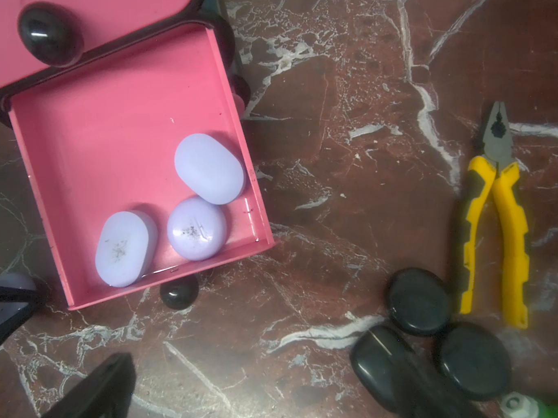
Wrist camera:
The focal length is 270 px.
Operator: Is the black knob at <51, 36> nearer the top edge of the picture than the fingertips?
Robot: yes
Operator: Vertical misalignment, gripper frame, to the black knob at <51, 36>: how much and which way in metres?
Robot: 0.100 up
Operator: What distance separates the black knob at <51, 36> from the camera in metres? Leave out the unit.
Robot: 0.152
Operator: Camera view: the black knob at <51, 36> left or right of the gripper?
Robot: left
